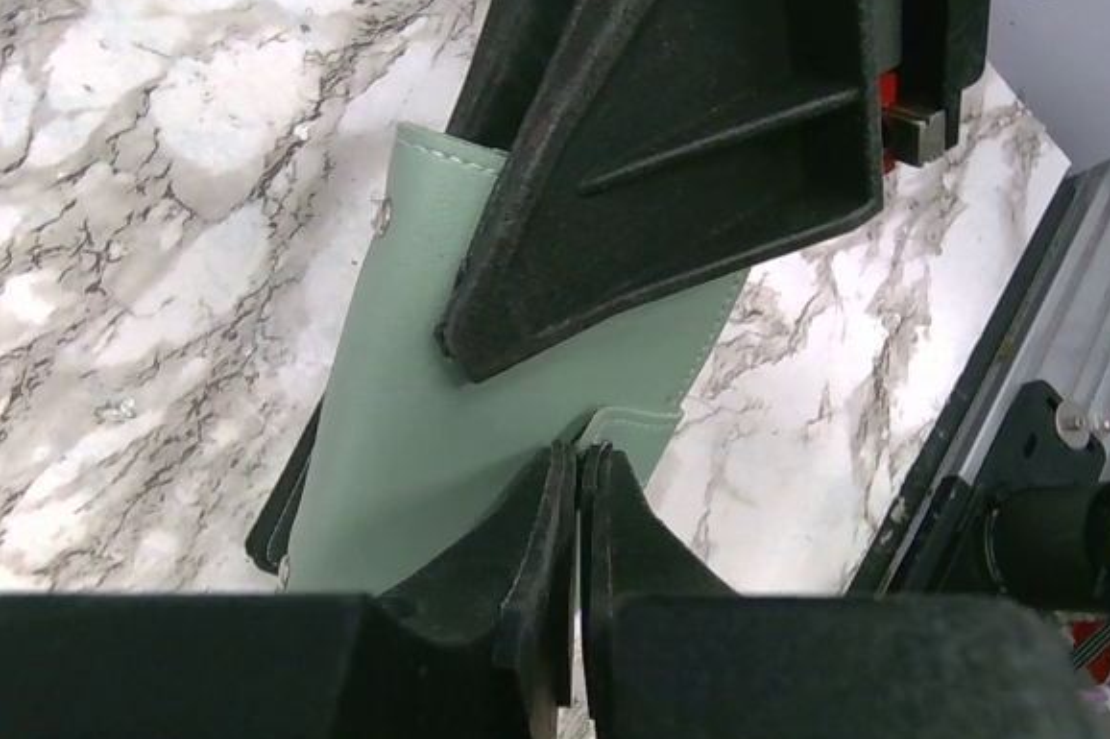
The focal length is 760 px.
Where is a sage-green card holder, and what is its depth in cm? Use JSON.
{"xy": [431, 421], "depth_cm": 13.3}
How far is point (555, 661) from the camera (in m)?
0.09
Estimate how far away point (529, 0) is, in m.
0.13
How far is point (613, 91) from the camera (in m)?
0.12
